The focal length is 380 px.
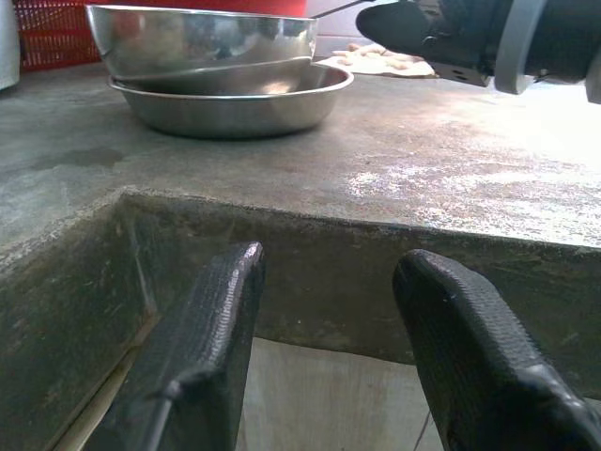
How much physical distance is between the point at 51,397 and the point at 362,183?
0.16 meters

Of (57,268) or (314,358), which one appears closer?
(57,268)

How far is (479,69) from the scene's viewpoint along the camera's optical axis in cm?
20.7

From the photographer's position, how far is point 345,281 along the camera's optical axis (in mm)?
165

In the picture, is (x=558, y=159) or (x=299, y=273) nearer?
(x=299, y=273)

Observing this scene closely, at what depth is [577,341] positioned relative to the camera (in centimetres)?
15.6

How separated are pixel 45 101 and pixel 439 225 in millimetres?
341

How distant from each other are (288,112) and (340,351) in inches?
5.46

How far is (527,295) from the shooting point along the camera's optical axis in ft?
0.49

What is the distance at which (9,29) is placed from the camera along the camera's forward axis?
334 mm

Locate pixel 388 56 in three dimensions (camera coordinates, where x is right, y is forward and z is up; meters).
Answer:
(0.128, 0.592, 0.259)

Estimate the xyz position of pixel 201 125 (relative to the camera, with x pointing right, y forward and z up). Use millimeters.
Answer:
(-62, 224, 58)

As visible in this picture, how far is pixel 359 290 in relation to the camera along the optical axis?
0.546 feet

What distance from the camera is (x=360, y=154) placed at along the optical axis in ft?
0.73

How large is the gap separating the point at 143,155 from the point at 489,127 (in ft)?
0.80

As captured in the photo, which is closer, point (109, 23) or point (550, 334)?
point (550, 334)

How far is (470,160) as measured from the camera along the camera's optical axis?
219 millimetres

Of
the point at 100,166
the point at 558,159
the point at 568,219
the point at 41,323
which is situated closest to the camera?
the point at 41,323

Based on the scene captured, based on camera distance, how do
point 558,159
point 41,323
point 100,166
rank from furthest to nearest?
point 558,159 → point 100,166 → point 41,323

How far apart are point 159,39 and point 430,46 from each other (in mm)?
152

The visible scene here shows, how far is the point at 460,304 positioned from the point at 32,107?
35.9cm

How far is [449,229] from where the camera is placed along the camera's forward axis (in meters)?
0.15

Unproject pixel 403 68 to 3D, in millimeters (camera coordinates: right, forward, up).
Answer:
(136, 532, 217)
